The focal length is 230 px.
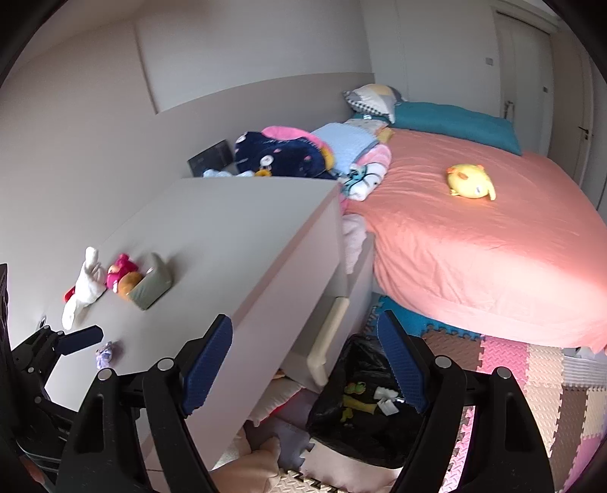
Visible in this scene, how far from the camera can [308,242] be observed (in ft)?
1.073

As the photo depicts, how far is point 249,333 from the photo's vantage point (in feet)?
0.808

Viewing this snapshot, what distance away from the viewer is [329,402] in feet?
1.798

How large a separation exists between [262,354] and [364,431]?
2.048ft

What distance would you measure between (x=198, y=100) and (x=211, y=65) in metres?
0.151

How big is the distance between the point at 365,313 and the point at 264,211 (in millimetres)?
707

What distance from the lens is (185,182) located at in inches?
21.43

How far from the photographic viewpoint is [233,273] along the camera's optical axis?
0.855 ft

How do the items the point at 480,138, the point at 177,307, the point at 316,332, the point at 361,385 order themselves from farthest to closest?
the point at 480,138 → the point at 361,385 → the point at 316,332 → the point at 177,307

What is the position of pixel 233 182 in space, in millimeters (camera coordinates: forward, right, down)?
(460, -147, -156)

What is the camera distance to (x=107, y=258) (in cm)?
35.8

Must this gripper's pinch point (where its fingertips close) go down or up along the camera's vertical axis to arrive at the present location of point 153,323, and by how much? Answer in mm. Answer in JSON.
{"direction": "down", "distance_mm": 41}

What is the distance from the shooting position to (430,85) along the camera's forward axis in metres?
1.792

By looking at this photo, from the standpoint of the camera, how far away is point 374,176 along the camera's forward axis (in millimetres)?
833

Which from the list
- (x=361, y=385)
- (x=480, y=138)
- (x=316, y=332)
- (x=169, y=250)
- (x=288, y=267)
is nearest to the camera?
(x=288, y=267)

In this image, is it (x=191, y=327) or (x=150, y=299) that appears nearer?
(x=191, y=327)

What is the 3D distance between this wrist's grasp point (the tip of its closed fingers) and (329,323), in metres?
0.428

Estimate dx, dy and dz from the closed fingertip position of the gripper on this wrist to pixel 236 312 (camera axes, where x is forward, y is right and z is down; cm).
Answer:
(9.3, -6.8, 1.9)

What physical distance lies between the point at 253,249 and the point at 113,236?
428mm

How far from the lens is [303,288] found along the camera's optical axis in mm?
348

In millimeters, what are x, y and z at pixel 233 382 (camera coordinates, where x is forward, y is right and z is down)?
(236, -82, 146)

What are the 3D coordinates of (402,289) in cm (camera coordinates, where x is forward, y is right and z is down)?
(81.2, 36.7, 12.2)

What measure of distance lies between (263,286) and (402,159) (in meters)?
1.084

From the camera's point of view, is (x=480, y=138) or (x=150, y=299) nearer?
(x=150, y=299)

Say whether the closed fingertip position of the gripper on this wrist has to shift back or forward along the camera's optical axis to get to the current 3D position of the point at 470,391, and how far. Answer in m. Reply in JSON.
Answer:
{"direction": "back", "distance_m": 0.070}

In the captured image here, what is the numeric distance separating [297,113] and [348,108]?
76.2cm

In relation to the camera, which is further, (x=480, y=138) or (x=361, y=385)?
(x=480, y=138)
